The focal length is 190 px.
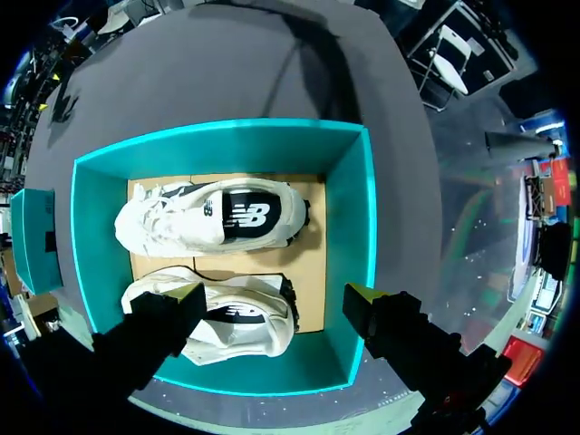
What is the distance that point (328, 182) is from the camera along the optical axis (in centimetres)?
27.4

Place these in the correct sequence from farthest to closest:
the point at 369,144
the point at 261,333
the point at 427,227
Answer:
1. the point at 427,227
2. the point at 261,333
3. the point at 369,144

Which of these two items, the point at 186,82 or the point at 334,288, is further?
the point at 186,82

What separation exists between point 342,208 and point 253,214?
110 mm

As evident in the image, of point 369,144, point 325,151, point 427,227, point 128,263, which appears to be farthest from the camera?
point 427,227

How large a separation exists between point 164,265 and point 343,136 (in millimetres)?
324

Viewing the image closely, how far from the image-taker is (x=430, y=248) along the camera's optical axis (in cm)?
31.5

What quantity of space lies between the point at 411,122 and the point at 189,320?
0.479m

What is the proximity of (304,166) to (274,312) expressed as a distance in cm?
18.9

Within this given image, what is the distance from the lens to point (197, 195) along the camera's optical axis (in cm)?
18.7

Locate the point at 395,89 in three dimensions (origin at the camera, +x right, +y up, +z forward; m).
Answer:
(0.258, 0.291, 0.309)

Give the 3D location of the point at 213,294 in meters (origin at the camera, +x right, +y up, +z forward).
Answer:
(-0.082, -0.093, 0.204)

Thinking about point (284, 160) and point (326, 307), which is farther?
point (326, 307)

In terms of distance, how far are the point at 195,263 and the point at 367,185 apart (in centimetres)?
26.8

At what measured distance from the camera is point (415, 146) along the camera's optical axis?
1.023ft

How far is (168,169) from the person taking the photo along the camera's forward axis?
24.3 cm

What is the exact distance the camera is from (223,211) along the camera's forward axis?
0.239 m

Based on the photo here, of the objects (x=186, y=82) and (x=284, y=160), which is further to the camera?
(x=186, y=82)

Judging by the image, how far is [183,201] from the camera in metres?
0.191

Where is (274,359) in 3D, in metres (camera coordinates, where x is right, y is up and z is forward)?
(-0.012, -0.205, 0.220)

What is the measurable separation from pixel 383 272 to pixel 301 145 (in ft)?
0.879

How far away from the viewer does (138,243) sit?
0.658 ft

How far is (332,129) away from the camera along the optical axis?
0.512ft
